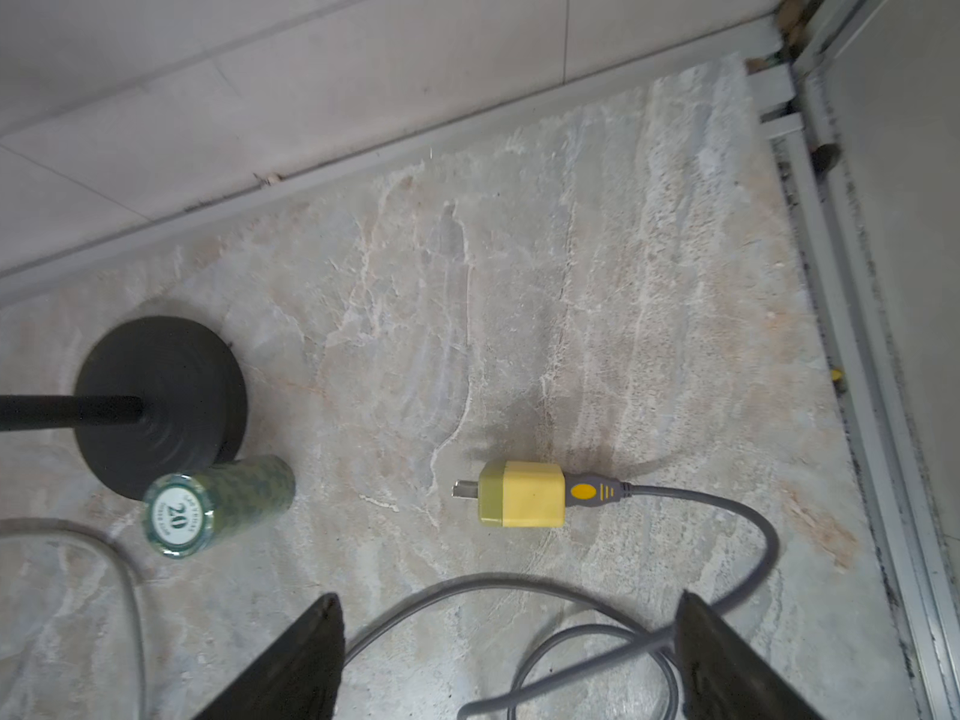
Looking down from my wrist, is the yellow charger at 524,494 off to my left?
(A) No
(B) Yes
(A) No
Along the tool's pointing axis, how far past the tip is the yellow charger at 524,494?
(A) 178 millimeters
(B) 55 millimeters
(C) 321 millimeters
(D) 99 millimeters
(D) 99 millimeters
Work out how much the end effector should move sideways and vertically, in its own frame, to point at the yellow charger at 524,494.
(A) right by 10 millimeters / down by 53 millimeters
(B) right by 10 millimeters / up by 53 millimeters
(A) right by 10 millimeters / down by 53 millimeters
